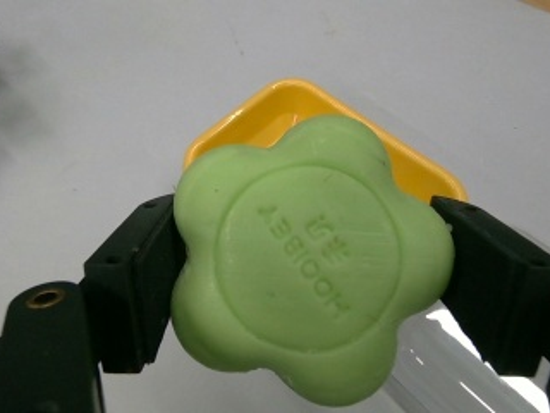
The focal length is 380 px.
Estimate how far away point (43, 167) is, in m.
0.244
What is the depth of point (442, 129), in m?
0.237
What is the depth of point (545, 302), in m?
0.066
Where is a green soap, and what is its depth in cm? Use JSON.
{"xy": [320, 250], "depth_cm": 6.9}
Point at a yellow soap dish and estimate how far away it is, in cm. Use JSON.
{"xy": [293, 98], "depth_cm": 22.2}
